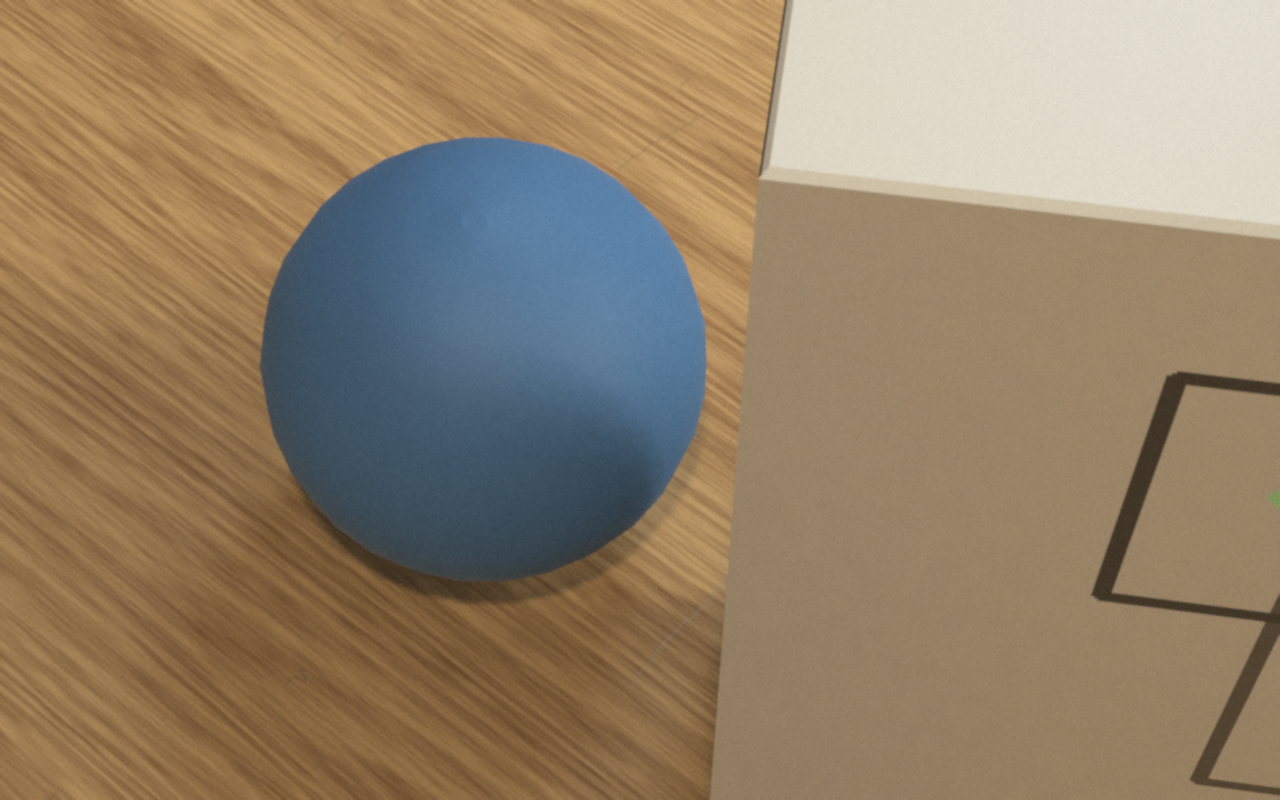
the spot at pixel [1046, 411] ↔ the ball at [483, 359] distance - 0.119 metres
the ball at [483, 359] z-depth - 0.314 metres
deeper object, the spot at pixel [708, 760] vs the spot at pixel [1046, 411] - the spot at pixel [708, 760]
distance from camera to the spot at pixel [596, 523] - 0.332 metres
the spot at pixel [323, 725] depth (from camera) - 0.350 metres
